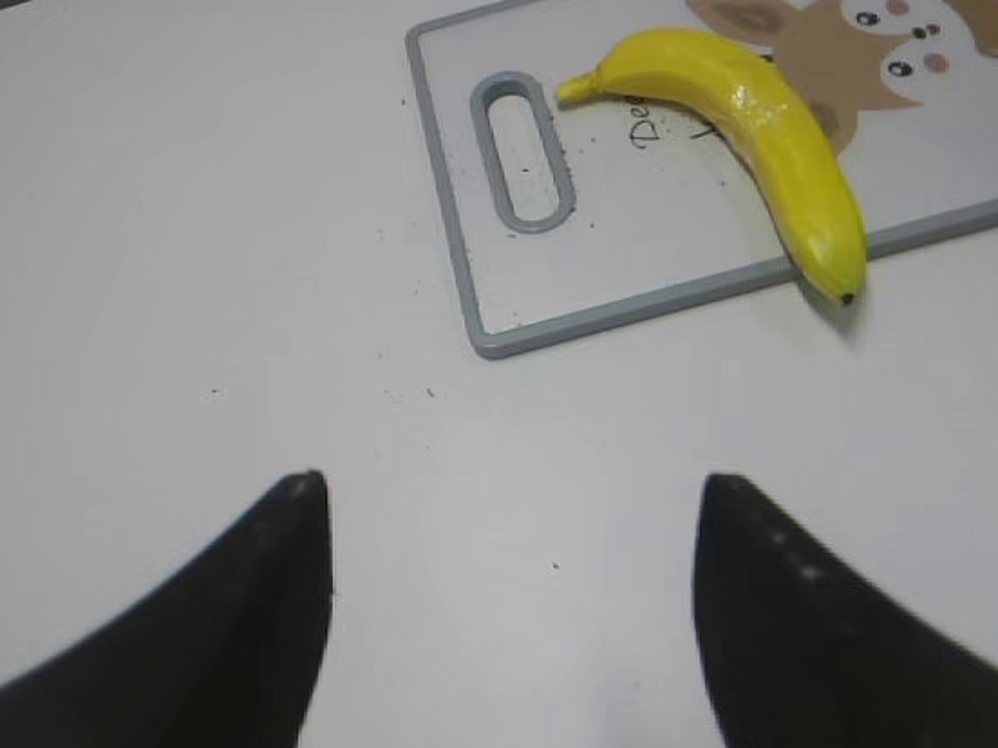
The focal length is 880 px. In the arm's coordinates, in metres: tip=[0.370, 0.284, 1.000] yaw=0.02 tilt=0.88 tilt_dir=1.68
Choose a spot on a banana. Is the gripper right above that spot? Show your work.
Banana: pixel (696, 69)
Going straight down, the gripper lands at: (574, 720)
Gap right in the picture ≈ 0.071 m
Gap up in the picture ≈ 0.287 m
Picture right, in the arm's axes = (cos(yaw), sin(yaw)) = (cos(0.02), sin(0.02)) = (1.000, 0.020)
Picture up, in the arm's axes = (-sin(yaw), cos(yaw)) = (-0.020, 1.000)
Move = gap right * picture right + gap up * picture up = 0.071 * (1.000, 0.020) + 0.287 * (-0.020, 1.000) = (0.065, 0.288) m
New position = tip + move = (0.370, 0.284) + (0.065, 0.288) = (0.435, 0.572) m
Distance to move = sqrt(0.065^2 + 0.288^2) = 0.295 m
Lined up (within 0.02 m)? 0.295 >= 0.02, so no
